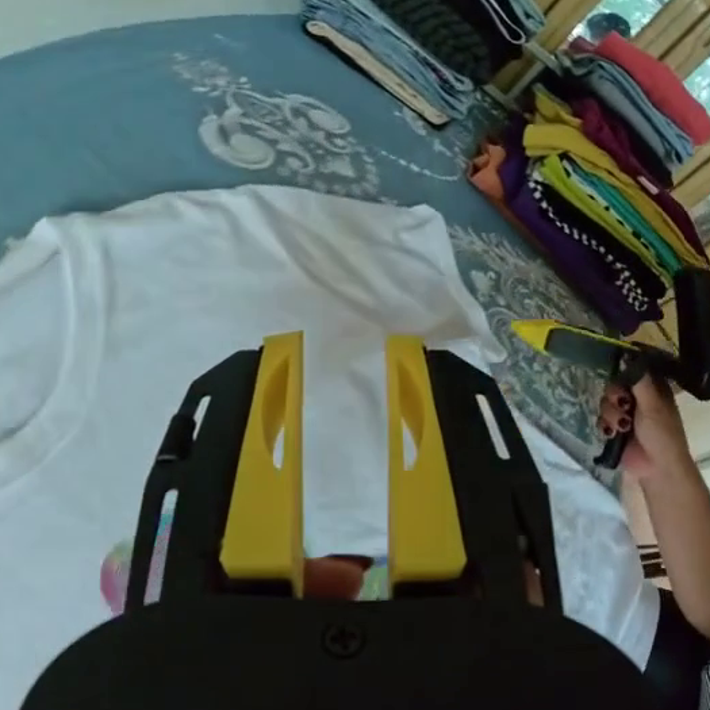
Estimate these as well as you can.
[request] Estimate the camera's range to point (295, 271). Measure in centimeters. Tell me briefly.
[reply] From where the picture was taken, point (295, 271) is about 27.8 centimeters away.
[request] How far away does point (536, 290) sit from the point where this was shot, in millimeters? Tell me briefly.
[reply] Looking through the camera, point (536, 290) is about 457 millimeters away.
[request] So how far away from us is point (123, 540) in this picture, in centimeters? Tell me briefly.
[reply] The range from the camera to point (123, 540) is 15.7 centimeters.
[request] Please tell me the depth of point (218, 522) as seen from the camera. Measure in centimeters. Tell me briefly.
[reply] The estimated depth of point (218, 522) from the camera is 6.6 centimeters.
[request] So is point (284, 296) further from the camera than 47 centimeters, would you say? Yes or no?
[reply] No
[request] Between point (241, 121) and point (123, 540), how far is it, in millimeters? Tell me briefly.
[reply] Taking depth into account, point (123, 540) and point (241, 121) are 379 millimeters apart.
